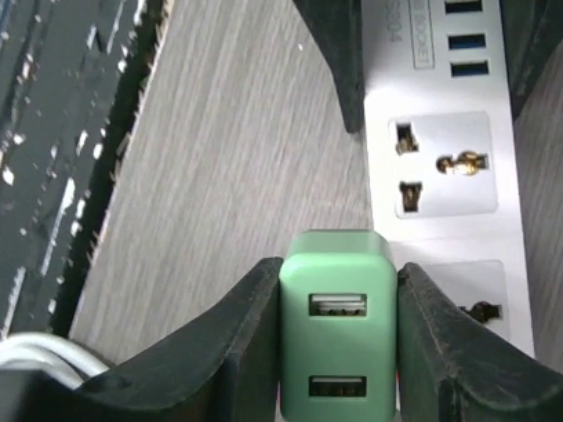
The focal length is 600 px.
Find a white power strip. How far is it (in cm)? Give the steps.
Location: (439, 127)
Edges: (367, 158), (514, 144)
Span in the image = sqrt((514 - 367)**2 + (158 - 144)**2) = 148 px
True span ~ 4.9 cm
Depth = focal length * true span / span in the image = 600 * 4.9 / 148 = 19.9 cm
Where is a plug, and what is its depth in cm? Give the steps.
Location: (337, 275)
Edges: (280, 331), (395, 331)
Span in the image = 395 - 280 = 115 px
True span ~ 2.4 cm
Depth = focal length * true span / span in the image = 600 * 2.4 / 115 = 12.5 cm
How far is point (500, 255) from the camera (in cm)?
19.5
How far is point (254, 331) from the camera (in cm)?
10.2
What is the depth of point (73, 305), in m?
0.245
